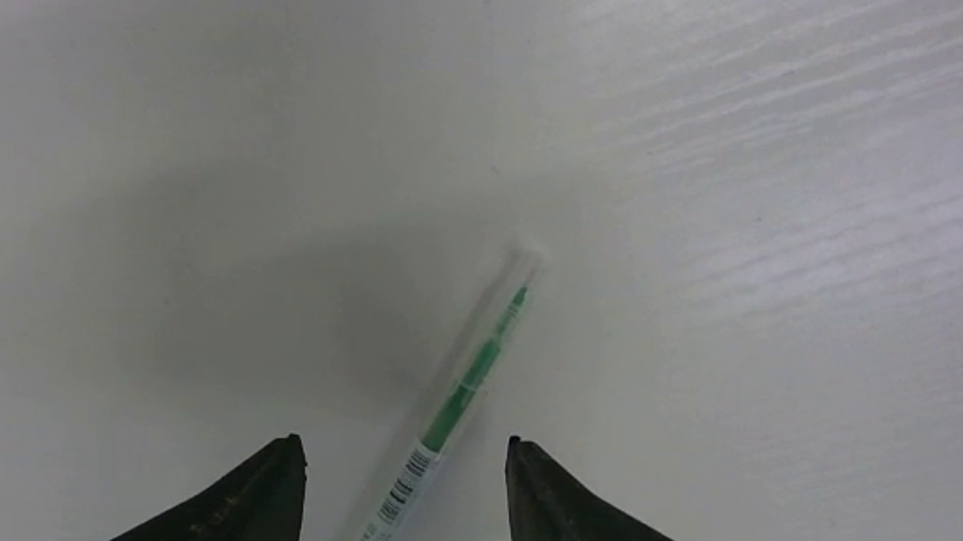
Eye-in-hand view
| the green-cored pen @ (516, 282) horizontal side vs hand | right |
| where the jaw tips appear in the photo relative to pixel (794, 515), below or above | above |
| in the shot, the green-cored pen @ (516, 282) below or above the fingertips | above |
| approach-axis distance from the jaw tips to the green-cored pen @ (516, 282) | 0.031 m |
